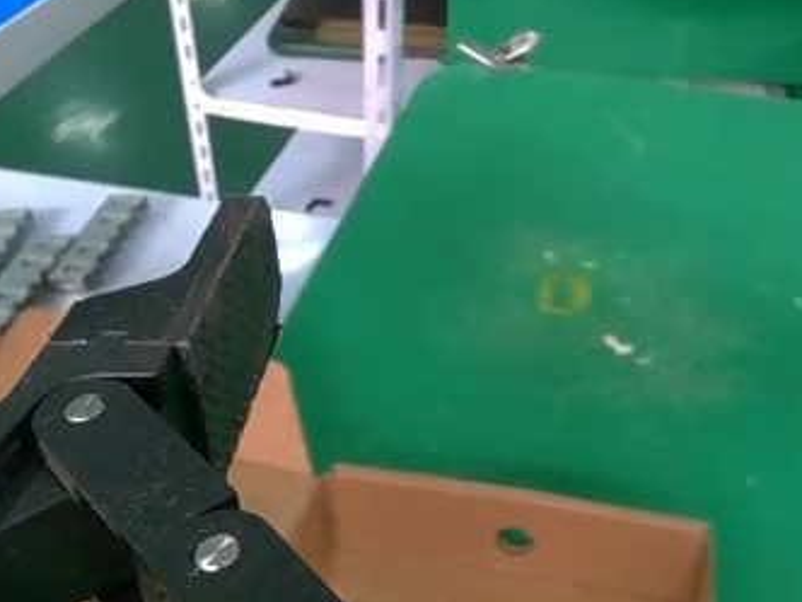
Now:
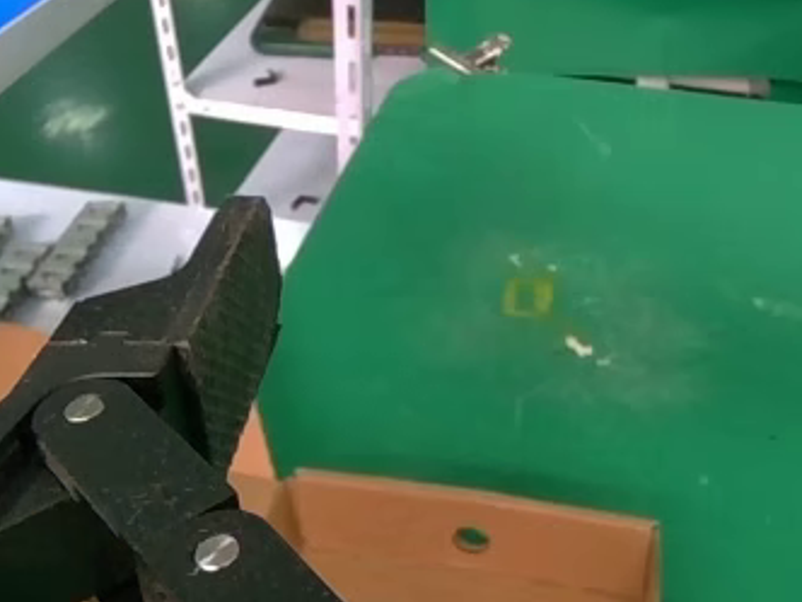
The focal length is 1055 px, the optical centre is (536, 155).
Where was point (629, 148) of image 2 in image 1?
[663, 146]
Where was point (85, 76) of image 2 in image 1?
[97, 75]
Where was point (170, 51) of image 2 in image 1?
[187, 50]
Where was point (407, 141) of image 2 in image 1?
[437, 135]
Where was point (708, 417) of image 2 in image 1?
[753, 418]
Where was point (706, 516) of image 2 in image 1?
[754, 520]
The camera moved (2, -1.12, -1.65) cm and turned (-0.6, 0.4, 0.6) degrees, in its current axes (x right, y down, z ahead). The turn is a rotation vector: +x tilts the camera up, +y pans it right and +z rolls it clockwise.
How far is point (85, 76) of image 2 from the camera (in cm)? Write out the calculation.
Match in image 1: (97, 75)
Lens distortion: small
Corrected for the turn = (97, 75) rotated by (0.6, -0.4, -0.6) degrees = (87, 68)
Parallax in y = 68 − 76 = -8 px, too small to triangulate
Depth ≈ 236.0 cm
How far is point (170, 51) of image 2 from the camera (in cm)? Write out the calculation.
Match in image 1: (187, 50)
Lens distortion: small
Corrected for the turn = (187, 50) rotated by (0.6, -0.4, -0.6) degrees = (177, 42)
Parallax in y = 42 − 51 = -9 px, too small to triangulate
Depth ≈ 173.9 cm
